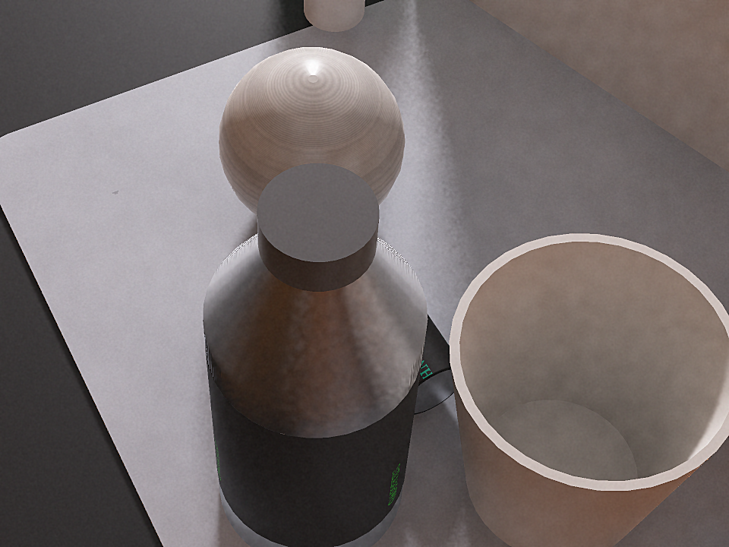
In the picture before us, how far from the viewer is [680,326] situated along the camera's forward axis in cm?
44.2

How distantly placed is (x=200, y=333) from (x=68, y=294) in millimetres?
50

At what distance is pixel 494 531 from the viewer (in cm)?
46.7

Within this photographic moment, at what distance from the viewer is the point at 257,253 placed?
1.208 ft

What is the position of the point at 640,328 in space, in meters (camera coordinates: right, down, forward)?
(0.088, 0.017, 0.456)

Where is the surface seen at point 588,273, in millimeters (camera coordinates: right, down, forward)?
(70, 0, 448)

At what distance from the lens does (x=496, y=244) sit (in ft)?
1.752

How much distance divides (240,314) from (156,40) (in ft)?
0.803

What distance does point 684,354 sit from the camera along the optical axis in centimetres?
44.4

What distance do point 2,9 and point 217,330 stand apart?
0.883 ft

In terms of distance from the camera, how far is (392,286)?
374 mm

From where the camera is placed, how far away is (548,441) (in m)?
0.485

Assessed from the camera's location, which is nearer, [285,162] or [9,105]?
[285,162]

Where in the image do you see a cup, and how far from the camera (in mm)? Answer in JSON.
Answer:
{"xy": [585, 387], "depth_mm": 486}

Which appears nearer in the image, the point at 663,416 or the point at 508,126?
the point at 663,416

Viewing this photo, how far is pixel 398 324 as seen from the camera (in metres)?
0.375
